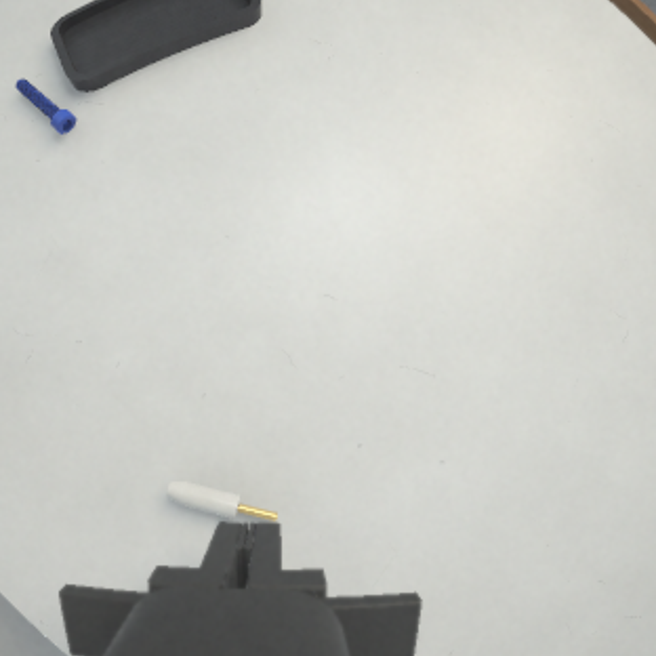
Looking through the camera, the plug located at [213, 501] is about 17 cm away.
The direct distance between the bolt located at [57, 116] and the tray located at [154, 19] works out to 9 cm.
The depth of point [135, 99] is 21 cm.
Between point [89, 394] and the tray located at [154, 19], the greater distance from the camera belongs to the tray located at [154, 19].
